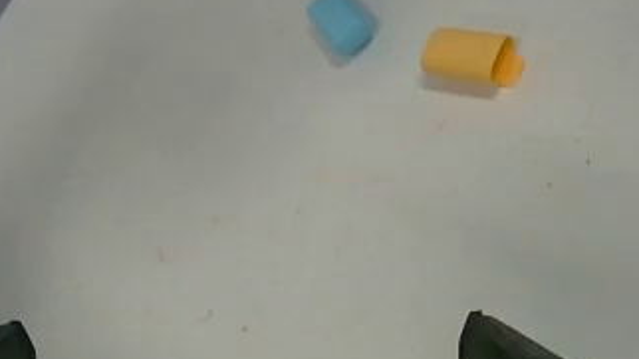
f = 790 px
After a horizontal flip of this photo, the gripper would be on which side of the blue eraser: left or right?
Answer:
Right
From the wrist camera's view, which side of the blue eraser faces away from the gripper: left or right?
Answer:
Right
